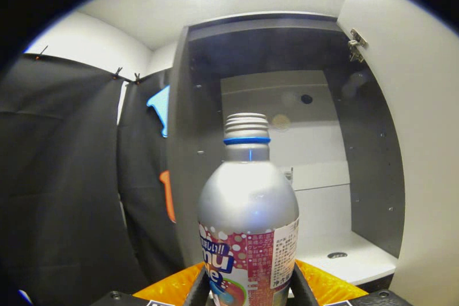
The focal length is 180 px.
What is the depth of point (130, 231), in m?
0.722
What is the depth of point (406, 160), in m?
0.196
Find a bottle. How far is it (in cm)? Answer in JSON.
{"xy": [248, 204], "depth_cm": 8.6}
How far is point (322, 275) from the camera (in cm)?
10.8
